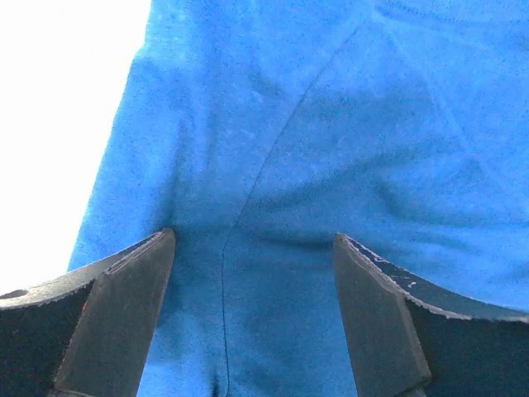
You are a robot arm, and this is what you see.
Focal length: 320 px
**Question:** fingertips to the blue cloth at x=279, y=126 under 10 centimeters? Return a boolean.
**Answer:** True

